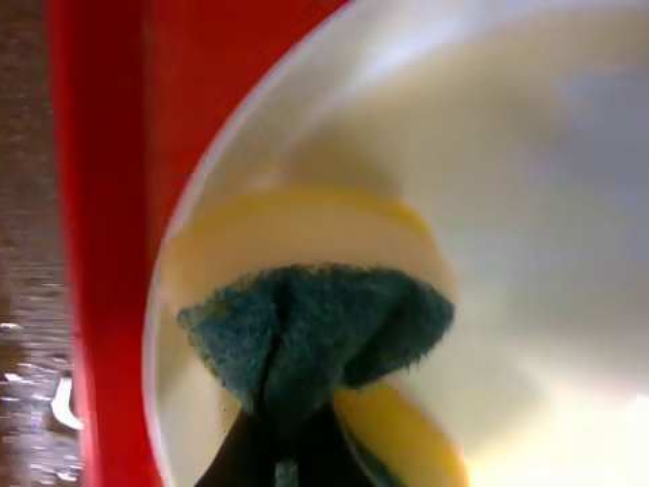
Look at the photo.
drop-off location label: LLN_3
Find the real distance, not the image one, between the red tray located at column 100, row 203 and the point at column 596, row 398. Report lengths in cm. A rough figure will do.

Around 13 centimetres

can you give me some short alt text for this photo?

blurry close-up of a gripper squeezing a yellow and green sponge above a white dish.

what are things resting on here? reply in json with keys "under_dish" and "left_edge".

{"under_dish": "red tray-like surface", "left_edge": "shiny brownish-grey surface"}

The red tray located at column 100, row 203 — depth? Report lengths in cm. A rough figure will do.

Around 11 centimetres

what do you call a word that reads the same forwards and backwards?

a palindrome

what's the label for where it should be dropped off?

LLN_3

Quick one: the point at column 68, row 457 or the point at column 89, row 173, which is farther out from the camera?

The point at column 68, row 457

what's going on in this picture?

a dark gripper is pinching a yellow and dark green sponge over a white, round dish, with something red beside it.

